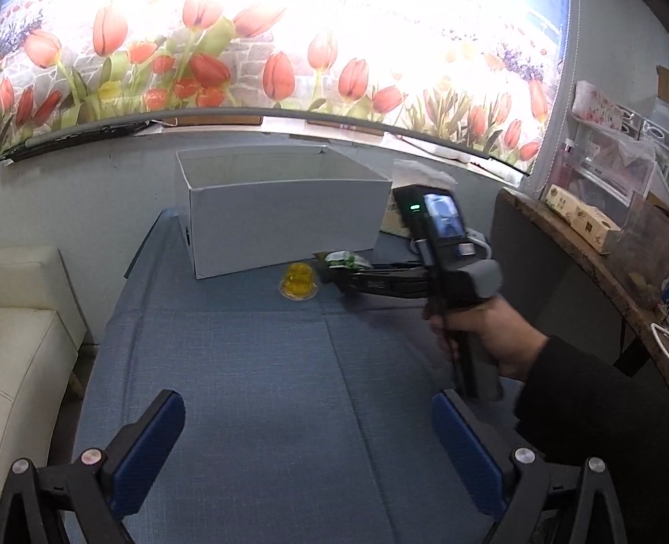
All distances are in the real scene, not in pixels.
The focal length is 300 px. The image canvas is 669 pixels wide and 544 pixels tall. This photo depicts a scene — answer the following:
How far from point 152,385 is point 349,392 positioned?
18.2cm

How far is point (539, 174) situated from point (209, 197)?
2.993ft

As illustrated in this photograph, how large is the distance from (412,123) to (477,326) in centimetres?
51.1

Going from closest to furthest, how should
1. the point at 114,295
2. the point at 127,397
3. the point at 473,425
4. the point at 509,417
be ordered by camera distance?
the point at 473,425 → the point at 127,397 → the point at 509,417 → the point at 114,295

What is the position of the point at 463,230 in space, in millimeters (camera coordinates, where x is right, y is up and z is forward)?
(131, 44, 283)

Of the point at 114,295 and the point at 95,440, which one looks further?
the point at 114,295

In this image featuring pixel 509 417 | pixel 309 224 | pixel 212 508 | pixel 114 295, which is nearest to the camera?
pixel 212 508

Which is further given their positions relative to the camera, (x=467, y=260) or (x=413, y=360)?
(x=413, y=360)

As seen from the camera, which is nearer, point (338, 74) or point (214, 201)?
point (214, 201)

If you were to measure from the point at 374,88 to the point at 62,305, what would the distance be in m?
0.944

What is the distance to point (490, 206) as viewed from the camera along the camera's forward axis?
80.1cm

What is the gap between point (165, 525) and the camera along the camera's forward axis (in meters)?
0.124

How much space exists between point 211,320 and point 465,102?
692 millimetres

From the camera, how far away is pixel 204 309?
30.7cm

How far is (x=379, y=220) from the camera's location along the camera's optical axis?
0.462m

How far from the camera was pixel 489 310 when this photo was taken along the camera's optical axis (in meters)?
0.234

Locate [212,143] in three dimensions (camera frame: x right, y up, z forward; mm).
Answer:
(-247, 277, 552)

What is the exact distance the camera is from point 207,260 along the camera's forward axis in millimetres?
339

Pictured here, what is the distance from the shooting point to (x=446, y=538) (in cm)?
15.2

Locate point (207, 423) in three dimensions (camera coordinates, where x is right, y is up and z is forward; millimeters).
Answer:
(-102, -121, 203)

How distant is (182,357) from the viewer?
249 millimetres

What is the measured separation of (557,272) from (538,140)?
2.280 feet

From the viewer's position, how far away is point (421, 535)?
155 mm
